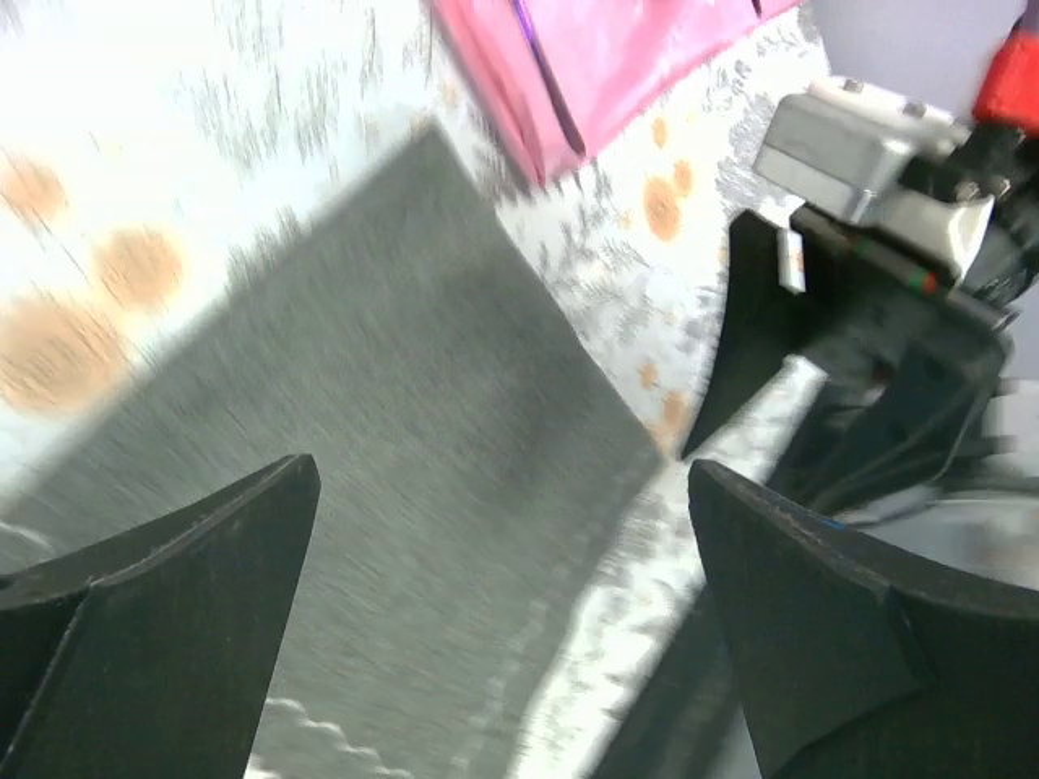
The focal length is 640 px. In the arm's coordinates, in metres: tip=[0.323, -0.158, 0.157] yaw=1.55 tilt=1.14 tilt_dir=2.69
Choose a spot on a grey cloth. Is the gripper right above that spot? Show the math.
Grey cloth: pixel (401, 349)
Going straight down, the gripper lands at: (266, 464)
Offset right in the picture: about 0.058 m
Offset up in the picture: about 0.051 m
Picture right, in the arm's axes = (cos(yaw), sin(yaw)) = (cos(1.55), sin(1.55)) = (0.021, 1.000)
Picture up, in the arm's axes = (-sin(yaw), cos(yaw)) = (-1.000, 0.021)
Move = offset right * picture right + offset up * picture up = 0.058 * (0.021, 1.000) + 0.051 * (-1.000, 0.021) = (-0.050, 0.059) m
Goal = tip + move = (0.323, -0.158) + (-0.050, 0.059) = (0.273, -0.099) m
Length of the move = sqrt((-0.050)^2 + 0.059^2) = 0.077 m
Lined up (within 0.02 m)? 0.077 >= 0.02, so no
